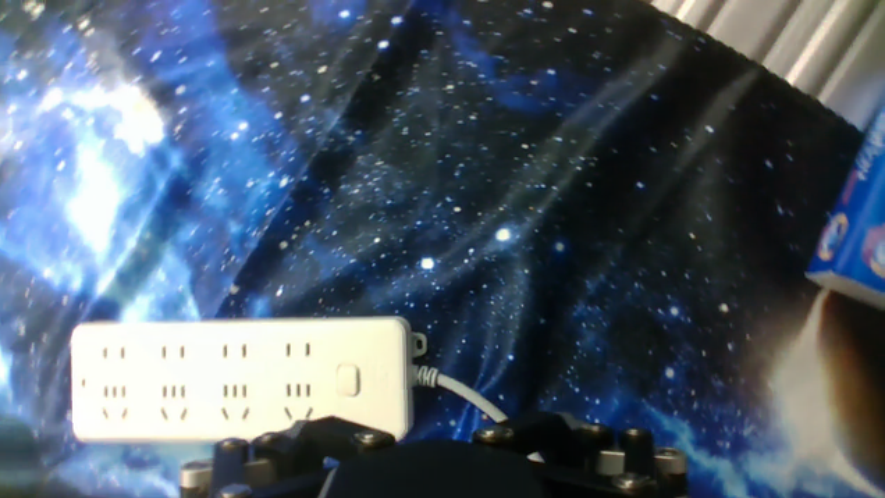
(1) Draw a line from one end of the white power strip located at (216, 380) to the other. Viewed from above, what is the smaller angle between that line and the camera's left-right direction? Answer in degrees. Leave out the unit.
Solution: 2
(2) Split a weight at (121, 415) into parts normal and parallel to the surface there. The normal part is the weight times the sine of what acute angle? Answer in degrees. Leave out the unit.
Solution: 84
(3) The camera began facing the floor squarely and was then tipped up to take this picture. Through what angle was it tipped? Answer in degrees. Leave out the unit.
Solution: 8
